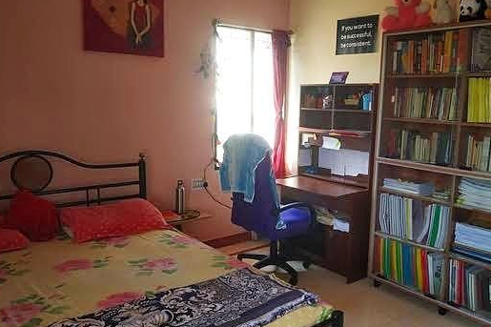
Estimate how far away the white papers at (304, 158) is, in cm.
428.1
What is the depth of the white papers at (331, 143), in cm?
402.3
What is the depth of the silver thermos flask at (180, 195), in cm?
379.1
